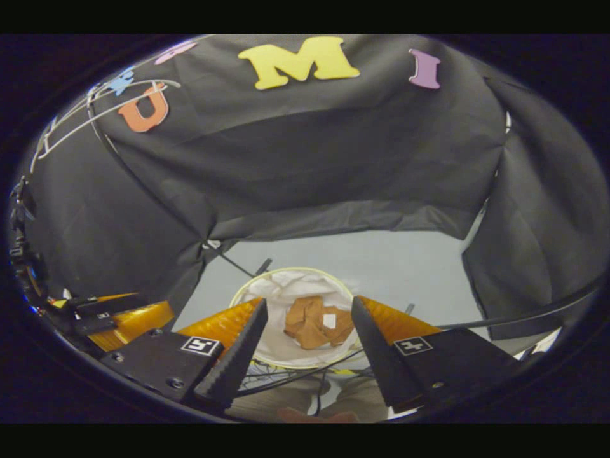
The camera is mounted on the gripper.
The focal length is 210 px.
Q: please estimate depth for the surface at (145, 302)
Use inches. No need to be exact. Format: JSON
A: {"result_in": 34}
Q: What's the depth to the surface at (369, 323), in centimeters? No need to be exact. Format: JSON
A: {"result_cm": 11}
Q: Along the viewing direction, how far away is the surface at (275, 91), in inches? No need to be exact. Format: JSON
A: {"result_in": 18}
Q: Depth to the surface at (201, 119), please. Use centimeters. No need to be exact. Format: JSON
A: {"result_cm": 47}
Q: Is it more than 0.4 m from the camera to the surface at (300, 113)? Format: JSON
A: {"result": true}
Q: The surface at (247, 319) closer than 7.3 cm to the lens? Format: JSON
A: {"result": false}
